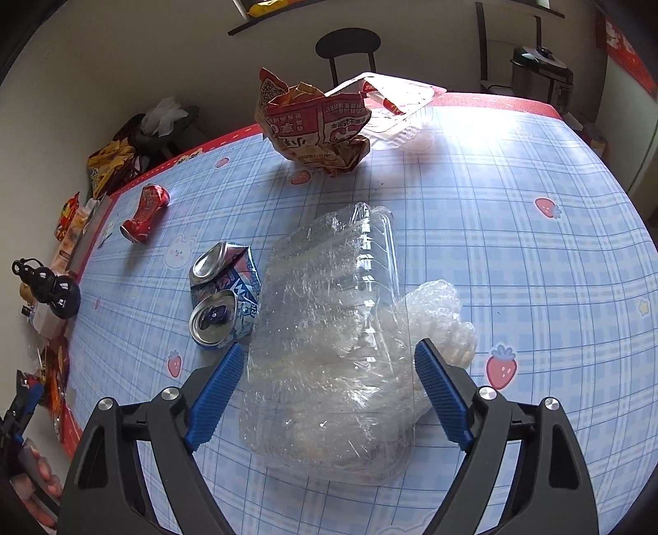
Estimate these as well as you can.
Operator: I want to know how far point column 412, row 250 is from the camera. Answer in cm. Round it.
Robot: about 19 cm
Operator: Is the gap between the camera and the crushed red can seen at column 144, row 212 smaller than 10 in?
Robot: no
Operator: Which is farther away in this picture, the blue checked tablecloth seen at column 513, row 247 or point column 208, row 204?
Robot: point column 208, row 204
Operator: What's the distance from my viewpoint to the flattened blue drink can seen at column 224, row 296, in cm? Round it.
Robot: about 20 cm
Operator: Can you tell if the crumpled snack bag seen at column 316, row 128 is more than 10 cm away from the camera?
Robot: yes
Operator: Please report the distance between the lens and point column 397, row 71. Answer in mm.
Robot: about 830 mm
